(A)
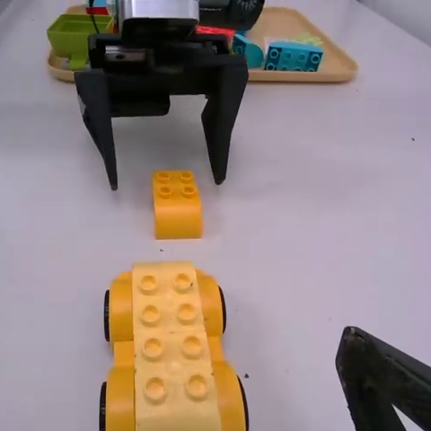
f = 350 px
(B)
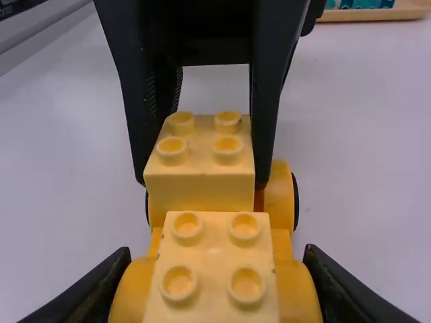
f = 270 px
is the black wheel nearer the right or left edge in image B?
Right.

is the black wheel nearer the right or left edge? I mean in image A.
Left.

